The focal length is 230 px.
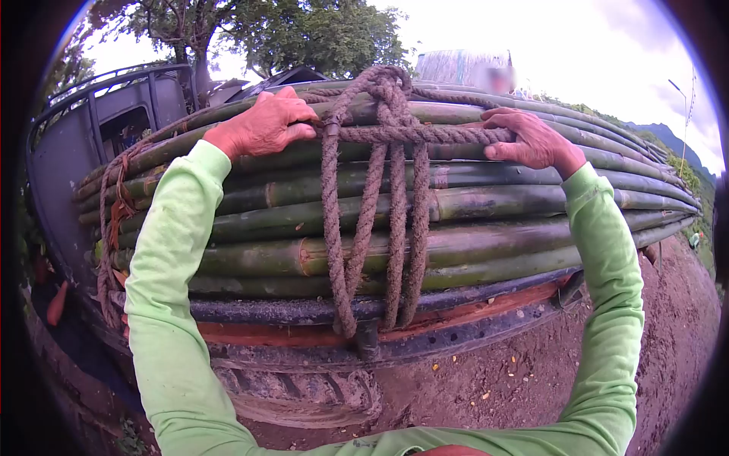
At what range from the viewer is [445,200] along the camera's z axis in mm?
295

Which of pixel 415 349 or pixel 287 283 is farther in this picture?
pixel 415 349

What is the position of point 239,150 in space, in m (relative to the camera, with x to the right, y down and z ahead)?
(-0.152, -0.090, 0.227)

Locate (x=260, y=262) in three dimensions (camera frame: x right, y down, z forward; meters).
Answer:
(-0.164, 0.050, 0.318)

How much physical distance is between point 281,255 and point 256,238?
2.01 inches

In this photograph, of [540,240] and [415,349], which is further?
[415,349]

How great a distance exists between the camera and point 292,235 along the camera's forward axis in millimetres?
315

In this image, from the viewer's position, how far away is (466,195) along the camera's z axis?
0.964 feet

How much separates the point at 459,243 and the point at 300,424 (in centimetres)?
136.9

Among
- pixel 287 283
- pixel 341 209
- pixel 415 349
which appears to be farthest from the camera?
pixel 415 349

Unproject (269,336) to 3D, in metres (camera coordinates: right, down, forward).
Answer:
(-0.255, 0.267, 0.500)

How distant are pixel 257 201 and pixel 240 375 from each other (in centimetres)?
59.7

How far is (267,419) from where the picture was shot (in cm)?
85.3

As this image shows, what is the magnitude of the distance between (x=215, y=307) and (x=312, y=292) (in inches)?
7.92

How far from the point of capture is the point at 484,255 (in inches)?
12.06

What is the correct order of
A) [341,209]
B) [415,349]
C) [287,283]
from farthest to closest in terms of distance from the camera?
[415,349] → [287,283] → [341,209]

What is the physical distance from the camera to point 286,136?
0.260m

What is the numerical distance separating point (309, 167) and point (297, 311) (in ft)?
0.757

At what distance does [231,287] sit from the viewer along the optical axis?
0.361 m

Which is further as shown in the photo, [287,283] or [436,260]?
[287,283]

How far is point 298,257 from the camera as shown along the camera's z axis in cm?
31.1

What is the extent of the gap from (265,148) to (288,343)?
46.9 centimetres

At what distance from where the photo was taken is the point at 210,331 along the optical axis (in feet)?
1.564
